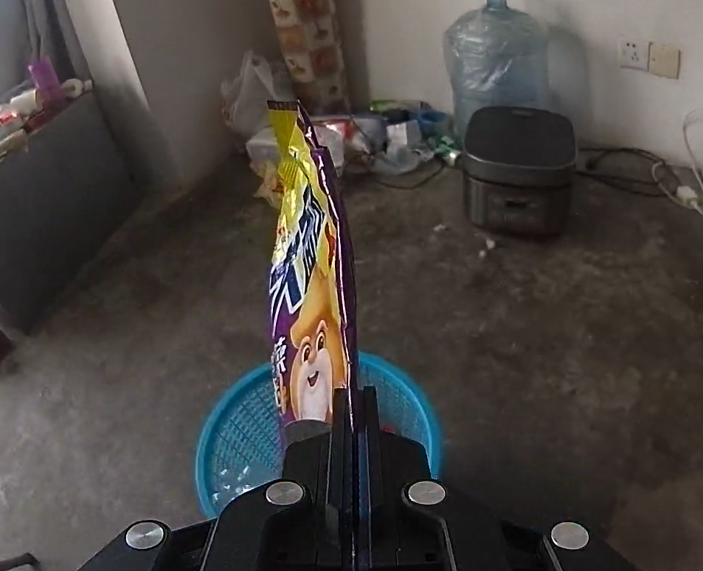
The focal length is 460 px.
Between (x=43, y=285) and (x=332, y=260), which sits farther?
(x=43, y=285)

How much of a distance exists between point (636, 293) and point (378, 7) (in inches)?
42.90

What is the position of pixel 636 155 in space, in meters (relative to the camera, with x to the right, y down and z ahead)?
(0.804, -0.374, 1.064)

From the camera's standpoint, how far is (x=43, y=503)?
1.993ft

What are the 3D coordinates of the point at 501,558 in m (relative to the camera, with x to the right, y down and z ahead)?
(0.023, 0.043, 0.059)

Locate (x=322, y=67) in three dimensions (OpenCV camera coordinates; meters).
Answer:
(-0.092, -0.674, 1.287)

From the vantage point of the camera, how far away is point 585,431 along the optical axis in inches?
22.60

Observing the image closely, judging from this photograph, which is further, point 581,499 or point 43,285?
point 43,285

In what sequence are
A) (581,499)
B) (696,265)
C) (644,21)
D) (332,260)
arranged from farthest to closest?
(644,21)
(696,265)
(581,499)
(332,260)

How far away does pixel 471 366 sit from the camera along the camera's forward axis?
0.696m

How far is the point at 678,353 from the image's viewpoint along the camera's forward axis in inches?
24.53

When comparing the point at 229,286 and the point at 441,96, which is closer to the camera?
the point at 229,286

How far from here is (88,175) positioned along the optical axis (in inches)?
42.28

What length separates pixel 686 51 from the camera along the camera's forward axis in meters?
0.818

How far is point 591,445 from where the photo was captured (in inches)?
21.86

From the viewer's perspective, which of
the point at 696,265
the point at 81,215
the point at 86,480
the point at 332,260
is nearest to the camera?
the point at 332,260

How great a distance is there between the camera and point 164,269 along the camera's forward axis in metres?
1.021

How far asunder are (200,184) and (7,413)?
2.791 ft

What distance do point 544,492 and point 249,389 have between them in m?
0.408

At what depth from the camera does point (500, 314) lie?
75.9 cm

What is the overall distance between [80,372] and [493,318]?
0.834 metres

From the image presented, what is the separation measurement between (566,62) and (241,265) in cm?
101.1

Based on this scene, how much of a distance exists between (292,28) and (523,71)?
2.197ft
